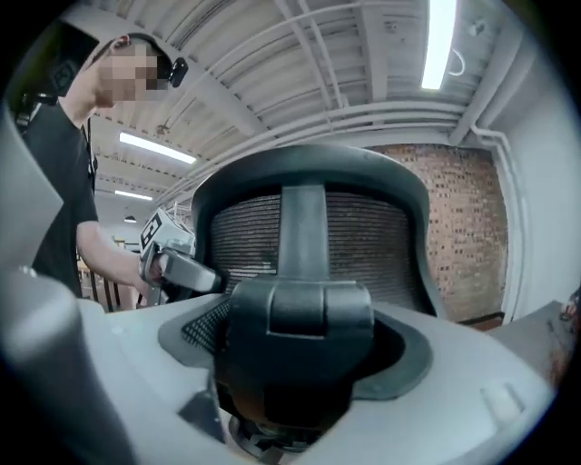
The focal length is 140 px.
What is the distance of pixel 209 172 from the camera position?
271.8cm

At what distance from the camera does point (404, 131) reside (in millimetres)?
1404

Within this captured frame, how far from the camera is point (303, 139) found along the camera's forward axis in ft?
6.463
